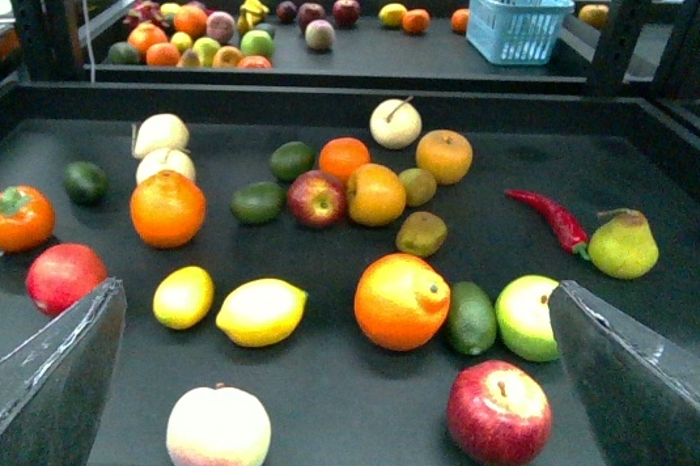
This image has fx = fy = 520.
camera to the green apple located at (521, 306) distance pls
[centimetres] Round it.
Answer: 53 cm, roughly.
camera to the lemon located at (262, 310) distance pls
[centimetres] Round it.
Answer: 53 cm, roughly.
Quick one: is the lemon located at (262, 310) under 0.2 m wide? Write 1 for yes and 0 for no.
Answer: 1
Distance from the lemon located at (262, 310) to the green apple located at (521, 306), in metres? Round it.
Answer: My estimate is 0.26 m.
